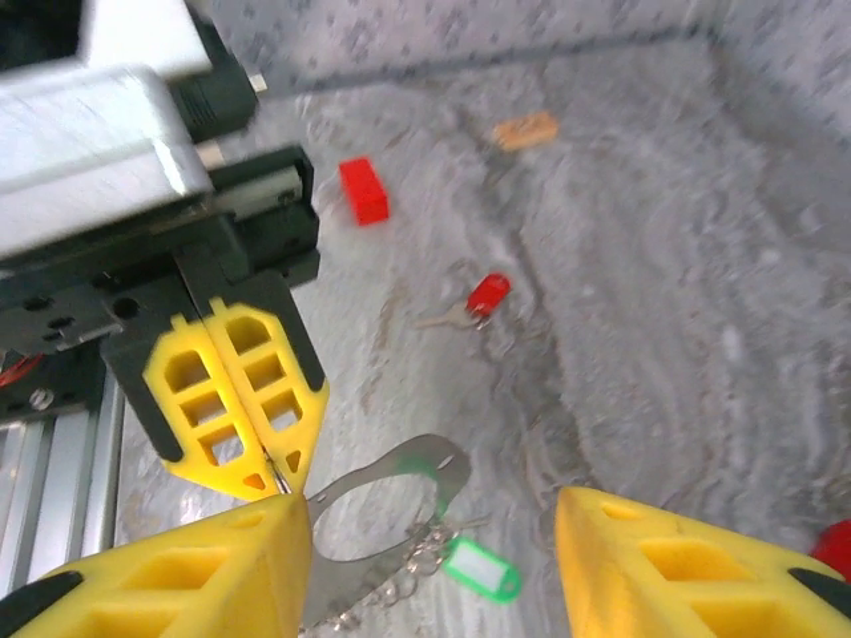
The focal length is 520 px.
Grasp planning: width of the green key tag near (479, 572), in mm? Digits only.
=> 24
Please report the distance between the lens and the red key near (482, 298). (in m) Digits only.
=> 0.416
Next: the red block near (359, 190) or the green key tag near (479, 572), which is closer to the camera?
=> green key tag
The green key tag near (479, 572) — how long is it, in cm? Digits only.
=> 4.6
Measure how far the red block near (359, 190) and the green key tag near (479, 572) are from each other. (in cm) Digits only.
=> 32.0
